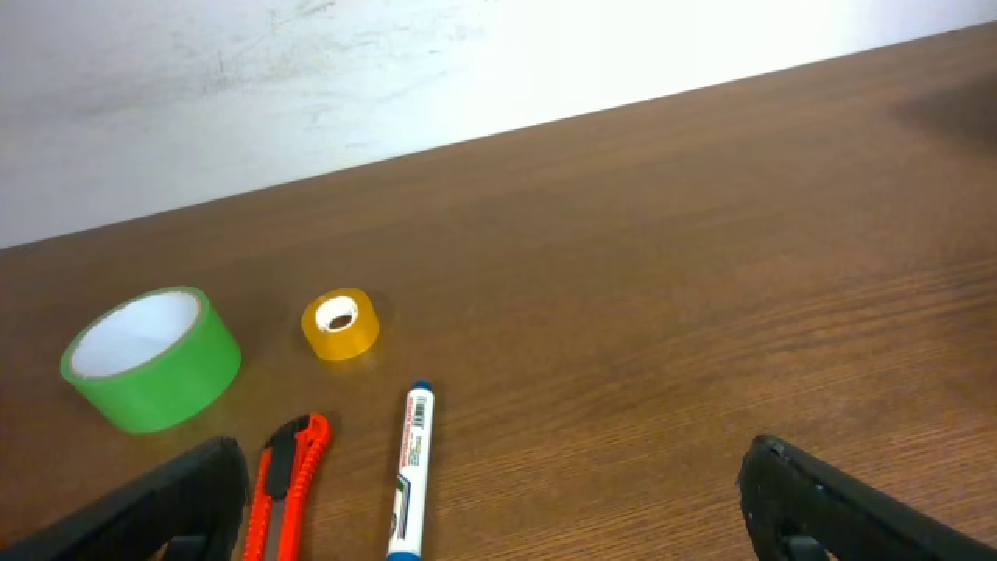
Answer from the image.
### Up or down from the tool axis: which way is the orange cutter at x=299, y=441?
Go down.

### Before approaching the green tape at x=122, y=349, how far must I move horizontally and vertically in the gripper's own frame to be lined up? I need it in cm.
The gripper should go 26.4 cm left and 12.5 cm down.

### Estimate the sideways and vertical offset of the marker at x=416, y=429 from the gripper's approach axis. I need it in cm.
Aligning the claw with the marker at x=416, y=429 in the tool frame takes 4.4 cm left and 12.1 cm down.

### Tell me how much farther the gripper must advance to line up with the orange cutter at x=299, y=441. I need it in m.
Something like 0.144 m.

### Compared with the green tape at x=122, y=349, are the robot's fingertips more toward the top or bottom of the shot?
The robot's fingertips are nearer the bottom of the shot than the green tape at x=122, y=349.

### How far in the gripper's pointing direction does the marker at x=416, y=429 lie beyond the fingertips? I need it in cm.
14.0 cm or so.

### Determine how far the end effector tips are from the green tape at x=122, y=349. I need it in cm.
I estimate 36.8 cm.

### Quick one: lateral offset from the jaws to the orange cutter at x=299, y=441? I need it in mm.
112 mm left, roughly.

